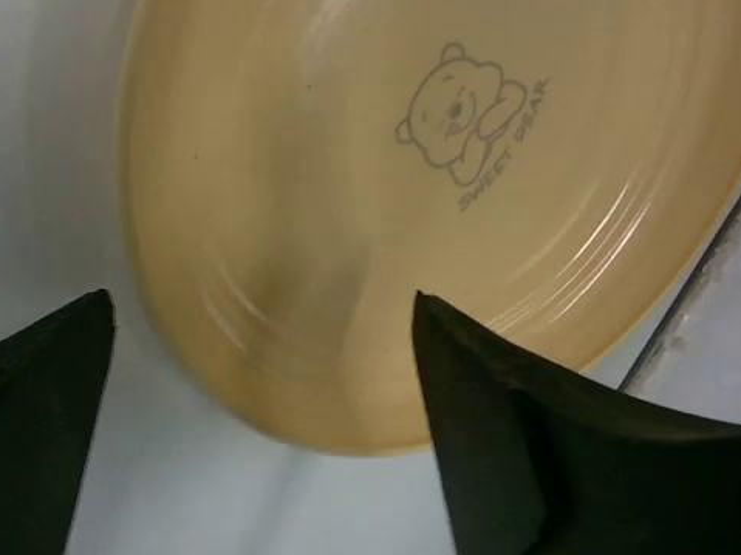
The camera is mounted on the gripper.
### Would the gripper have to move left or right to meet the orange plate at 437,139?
right

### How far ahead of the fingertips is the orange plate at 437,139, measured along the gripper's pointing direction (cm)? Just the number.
4.9

